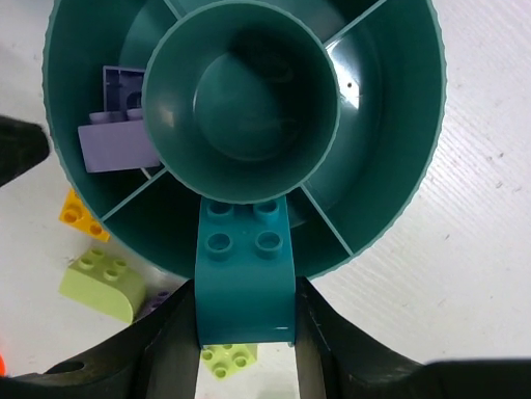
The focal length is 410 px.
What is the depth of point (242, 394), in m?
0.30
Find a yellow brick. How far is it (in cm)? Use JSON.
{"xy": [76, 215], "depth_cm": 24.1}
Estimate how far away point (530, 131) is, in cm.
24.6
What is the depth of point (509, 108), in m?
0.24
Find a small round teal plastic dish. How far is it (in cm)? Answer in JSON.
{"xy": [301, 90], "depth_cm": 16.6}
